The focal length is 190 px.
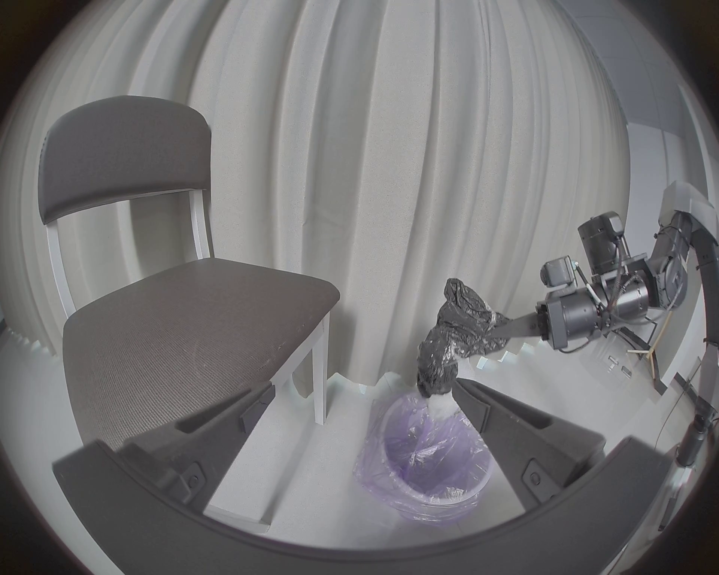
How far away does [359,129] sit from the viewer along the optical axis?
35.8 centimetres

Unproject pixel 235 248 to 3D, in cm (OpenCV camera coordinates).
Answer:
(-29.4, -9.5, 41.6)

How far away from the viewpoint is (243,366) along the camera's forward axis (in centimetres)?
14.3

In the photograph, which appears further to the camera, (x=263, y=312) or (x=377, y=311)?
(x=377, y=311)

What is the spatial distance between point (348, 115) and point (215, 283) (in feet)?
1.342

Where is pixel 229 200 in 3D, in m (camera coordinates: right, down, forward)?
(-0.292, -0.197, 0.369)

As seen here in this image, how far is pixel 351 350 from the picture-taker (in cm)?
59.2

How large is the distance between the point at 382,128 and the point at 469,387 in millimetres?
495

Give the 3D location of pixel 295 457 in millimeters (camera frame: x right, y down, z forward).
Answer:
(-162, 440, 387)

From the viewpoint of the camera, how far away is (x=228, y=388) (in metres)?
0.124

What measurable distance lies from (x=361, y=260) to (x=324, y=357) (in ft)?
0.817

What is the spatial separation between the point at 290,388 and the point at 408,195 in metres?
0.677

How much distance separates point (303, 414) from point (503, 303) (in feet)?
2.422

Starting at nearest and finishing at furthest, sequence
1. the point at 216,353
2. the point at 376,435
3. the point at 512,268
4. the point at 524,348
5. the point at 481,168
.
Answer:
the point at 216,353
the point at 376,435
the point at 481,168
the point at 512,268
the point at 524,348

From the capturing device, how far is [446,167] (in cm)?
41.8

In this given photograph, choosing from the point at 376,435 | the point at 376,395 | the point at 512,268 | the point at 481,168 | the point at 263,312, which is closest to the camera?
the point at 263,312

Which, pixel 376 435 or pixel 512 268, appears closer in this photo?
pixel 376 435

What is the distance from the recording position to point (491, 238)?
0.481 meters

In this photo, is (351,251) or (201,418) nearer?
(201,418)

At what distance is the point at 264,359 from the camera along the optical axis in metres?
0.160

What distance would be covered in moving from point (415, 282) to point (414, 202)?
0.239 meters

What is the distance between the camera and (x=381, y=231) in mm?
445

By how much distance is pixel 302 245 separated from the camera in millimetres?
363
